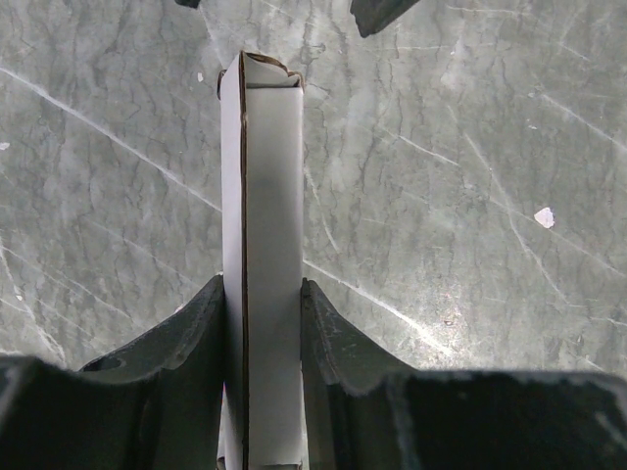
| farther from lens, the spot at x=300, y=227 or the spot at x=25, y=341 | The spot at x=25, y=341 |
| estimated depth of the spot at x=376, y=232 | 21.2 centimetres |
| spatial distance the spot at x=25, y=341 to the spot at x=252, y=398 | 16.2 centimetres |
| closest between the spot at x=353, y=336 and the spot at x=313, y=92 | The spot at x=353, y=336 |
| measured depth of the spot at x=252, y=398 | 12.3 centimetres |
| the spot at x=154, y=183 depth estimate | 20.9 centimetres |
